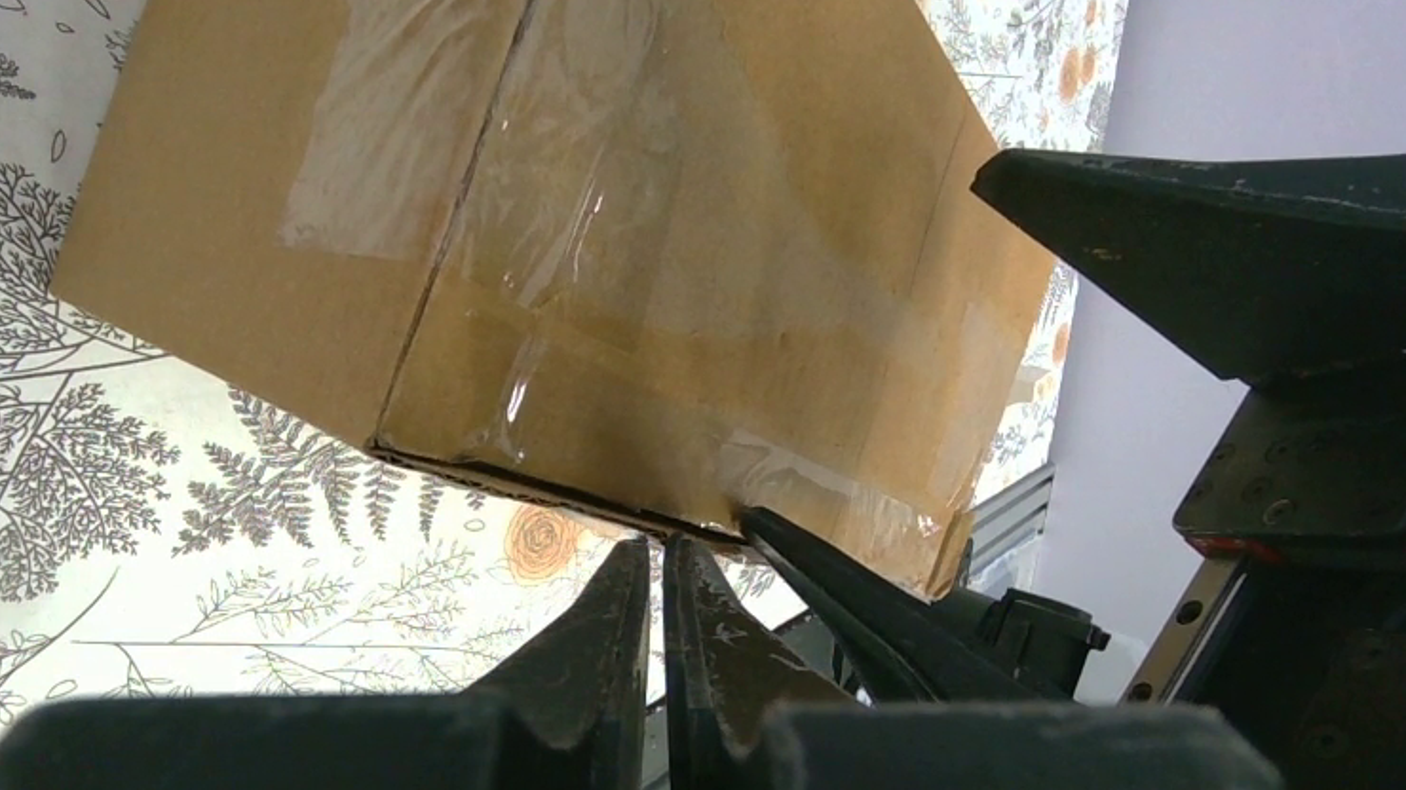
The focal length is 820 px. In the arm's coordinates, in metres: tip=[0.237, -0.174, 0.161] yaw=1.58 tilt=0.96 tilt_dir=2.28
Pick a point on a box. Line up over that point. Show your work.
Box: pixel (569, 232)
Spot straight below the gripper: (295, 408)
Offset right in the image: about -0.024 m, ignoring height (the point only appears right of the landing spot because of the viewpoint)
Offset up in the image: about 0.058 m
Image right, in the arm's axes = (cos(yaw), sin(yaw)) = (cos(1.58), sin(1.58)) = (-0.009, 1.000)
Image up, in the arm's axes = (-sin(yaw), cos(yaw)) = (-1.000, -0.009)
Move = offset right * image right + offset up * image up = -0.024 * (-0.009, 1.000) + 0.058 * (-1.000, -0.009) = (-0.058, -0.025) m
Target = tip + move = (0.237, -0.174) + (-0.058, -0.025) = (0.179, -0.199) m
Distance to move = sqrt((-0.058)^2 + (-0.025)^2) = 0.063 m
Lined up already (within 0.02 m)? 0.063 >= 0.02, so no
